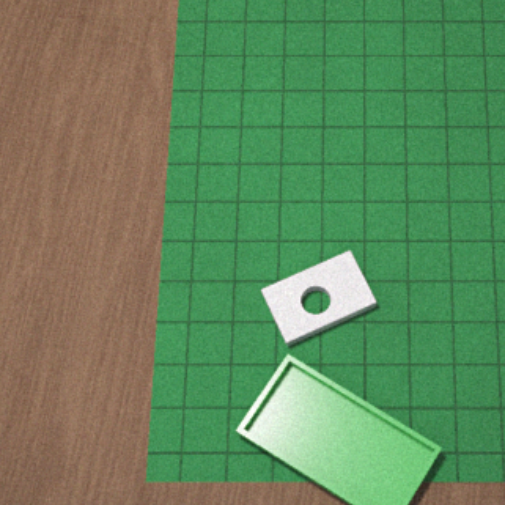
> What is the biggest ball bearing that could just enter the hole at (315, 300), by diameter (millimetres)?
19 mm.
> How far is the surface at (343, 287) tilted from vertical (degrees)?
90°.
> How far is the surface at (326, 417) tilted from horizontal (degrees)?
0°.
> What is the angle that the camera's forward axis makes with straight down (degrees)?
23°.
